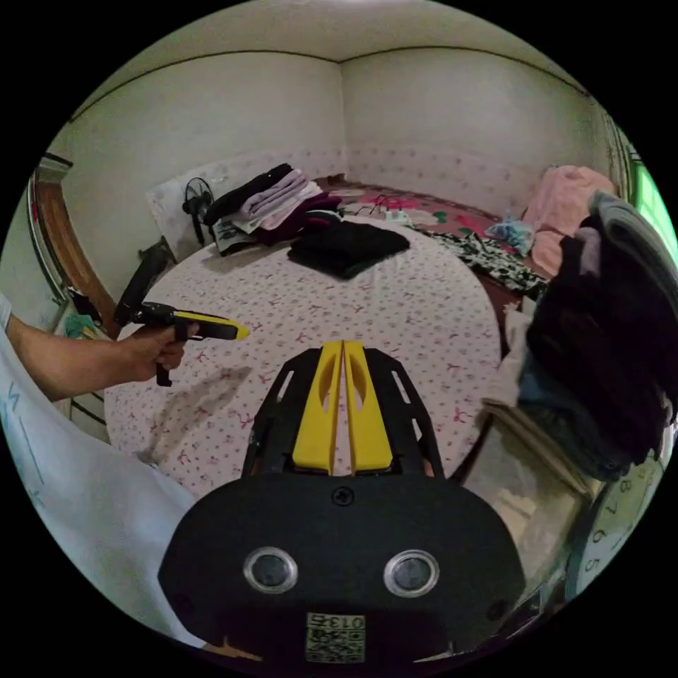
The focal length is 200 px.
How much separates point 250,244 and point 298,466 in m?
0.877

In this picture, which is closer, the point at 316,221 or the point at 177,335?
the point at 177,335

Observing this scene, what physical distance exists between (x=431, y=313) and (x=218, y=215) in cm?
77.3

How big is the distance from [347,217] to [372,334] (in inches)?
30.28

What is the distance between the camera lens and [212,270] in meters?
0.621

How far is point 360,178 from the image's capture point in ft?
7.143

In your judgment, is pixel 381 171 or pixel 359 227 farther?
pixel 381 171

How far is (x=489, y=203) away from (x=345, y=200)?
151.0 centimetres

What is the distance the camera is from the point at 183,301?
51.1 cm

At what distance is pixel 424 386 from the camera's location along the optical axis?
0.297 m

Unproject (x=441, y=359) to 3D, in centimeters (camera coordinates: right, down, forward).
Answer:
(18.3, 2.8, 32.7)

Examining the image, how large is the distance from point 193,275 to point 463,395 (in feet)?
2.999

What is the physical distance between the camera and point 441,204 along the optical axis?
1.480 meters

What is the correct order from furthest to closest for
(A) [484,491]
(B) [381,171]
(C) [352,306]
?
(B) [381,171] > (C) [352,306] > (A) [484,491]

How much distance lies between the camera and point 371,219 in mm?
832

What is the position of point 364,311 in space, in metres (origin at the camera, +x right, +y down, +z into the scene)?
(0.053, -0.067, 0.416)

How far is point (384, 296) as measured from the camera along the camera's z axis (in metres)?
0.445

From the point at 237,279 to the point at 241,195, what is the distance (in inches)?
11.46

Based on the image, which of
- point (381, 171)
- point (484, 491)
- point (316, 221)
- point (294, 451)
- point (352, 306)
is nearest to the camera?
point (294, 451)

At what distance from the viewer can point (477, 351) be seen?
1.082ft

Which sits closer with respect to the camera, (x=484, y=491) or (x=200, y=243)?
(x=484, y=491)

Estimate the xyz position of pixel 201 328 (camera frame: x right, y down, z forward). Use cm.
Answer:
(-19.0, -2.1, 23.3)

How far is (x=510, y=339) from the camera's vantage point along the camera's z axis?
28.4cm
